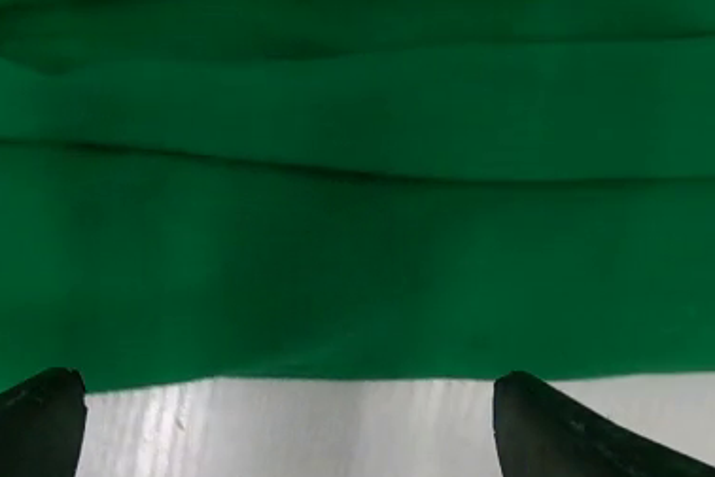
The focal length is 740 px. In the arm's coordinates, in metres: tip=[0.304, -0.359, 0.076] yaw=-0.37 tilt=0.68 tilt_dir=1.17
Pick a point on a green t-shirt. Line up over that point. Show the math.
Green t-shirt: pixel (129, 110)
Where the gripper would land: (291, 321)
Error right in the image ≈ -0.037 m
Error up in the image ≈ 0.055 m
Image right, in the arm's axes = (cos(yaw), sin(yaw)) = (cos(-0.37), sin(-0.37)) = (0.932, -0.362)
Image up, in the arm's axes = (-sin(yaw), cos(yaw)) = (0.362, 0.932)
Move = error right × image right + error up × image up = -0.037 × (0.932, -0.362) + 0.055 × (0.362, 0.932) = (-0.015, 0.065) m
Target = tip + move = (0.304, -0.359) + (-0.015, 0.065) = (0.289, -0.294) m
Length of the move = √((-0.015)² + 0.065²) = 0.067 m
Lined up before the move (within 0.02 m)? 0.067 ≥ 0.02, so no
